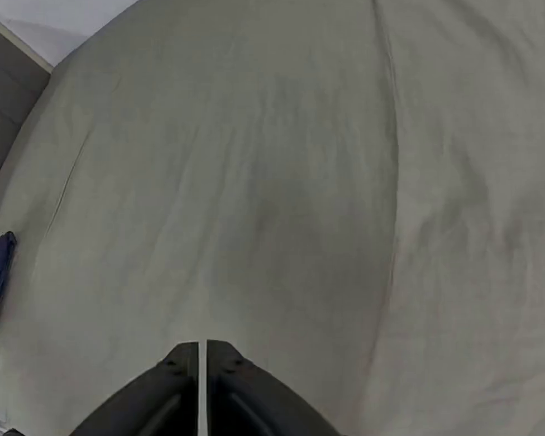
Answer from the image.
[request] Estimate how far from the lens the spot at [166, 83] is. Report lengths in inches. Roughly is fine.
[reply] 18 in, roughly.
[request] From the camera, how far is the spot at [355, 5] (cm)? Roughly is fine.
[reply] Depth: 36 cm.
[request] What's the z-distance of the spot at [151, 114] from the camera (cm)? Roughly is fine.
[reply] Looks like 43 cm.
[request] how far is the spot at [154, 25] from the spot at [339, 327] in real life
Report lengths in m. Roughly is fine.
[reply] Best guess: 0.73 m.
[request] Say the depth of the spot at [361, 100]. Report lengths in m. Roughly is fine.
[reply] 0.29 m from the camera.
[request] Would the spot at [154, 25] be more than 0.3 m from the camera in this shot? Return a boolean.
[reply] true
